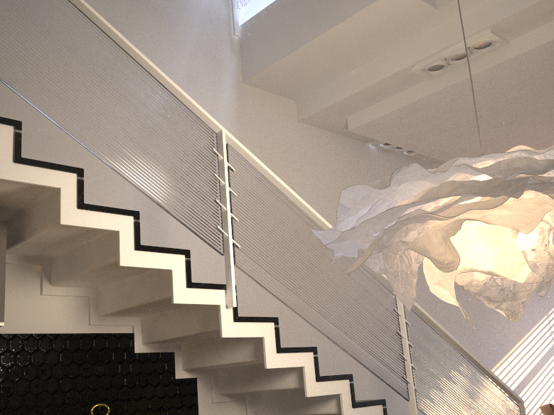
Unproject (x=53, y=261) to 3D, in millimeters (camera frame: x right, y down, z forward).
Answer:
(-1290, 314, 3616)

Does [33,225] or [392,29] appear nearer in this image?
[33,225]

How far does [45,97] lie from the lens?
9.36 ft

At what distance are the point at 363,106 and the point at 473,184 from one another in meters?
3.74

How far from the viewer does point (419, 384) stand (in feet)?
13.8

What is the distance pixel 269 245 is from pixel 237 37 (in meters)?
2.38

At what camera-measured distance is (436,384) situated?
14.2 ft

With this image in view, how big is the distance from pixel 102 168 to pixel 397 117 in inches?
99.6

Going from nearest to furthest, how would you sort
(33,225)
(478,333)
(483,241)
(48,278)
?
(483,241)
(33,225)
(48,278)
(478,333)

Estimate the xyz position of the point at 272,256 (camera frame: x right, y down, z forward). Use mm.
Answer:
(-29, 277, 3575)

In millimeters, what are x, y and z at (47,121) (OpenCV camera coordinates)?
(-1419, -533, 3882)

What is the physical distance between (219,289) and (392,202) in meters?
1.49

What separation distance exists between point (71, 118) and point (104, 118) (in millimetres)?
172

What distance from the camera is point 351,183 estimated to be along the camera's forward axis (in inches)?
230

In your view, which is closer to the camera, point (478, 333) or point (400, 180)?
point (400, 180)

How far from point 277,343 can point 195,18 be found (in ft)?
9.14

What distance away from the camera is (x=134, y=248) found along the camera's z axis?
303 centimetres

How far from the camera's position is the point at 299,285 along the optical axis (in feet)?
12.0

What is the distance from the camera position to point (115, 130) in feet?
10.1

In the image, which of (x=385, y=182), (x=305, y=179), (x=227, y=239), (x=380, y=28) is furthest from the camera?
(x=305, y=179)

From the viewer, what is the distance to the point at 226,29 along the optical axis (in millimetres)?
5215

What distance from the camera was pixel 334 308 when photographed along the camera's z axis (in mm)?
3824
